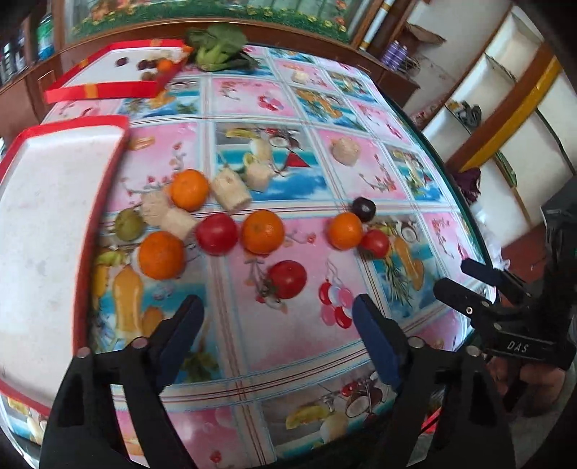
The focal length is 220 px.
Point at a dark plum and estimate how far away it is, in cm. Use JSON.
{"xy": [363, 208], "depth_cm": 22.5}
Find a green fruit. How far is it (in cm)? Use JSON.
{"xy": [128, 224], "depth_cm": 14.6}
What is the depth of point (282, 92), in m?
0.333
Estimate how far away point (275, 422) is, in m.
0.124
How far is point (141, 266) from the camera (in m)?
0.136
